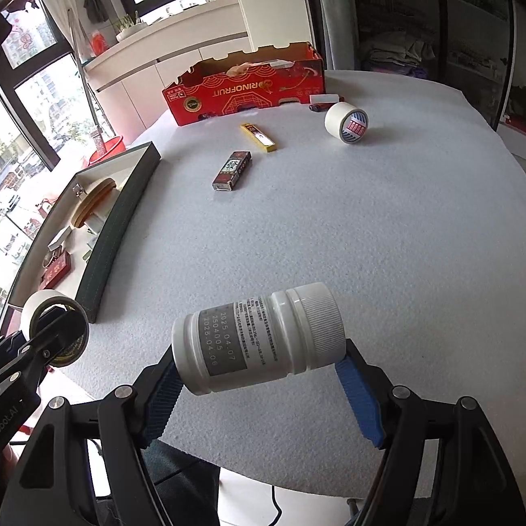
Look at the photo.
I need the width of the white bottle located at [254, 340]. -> 1.4 inches
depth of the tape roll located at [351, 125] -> 11.2 inches
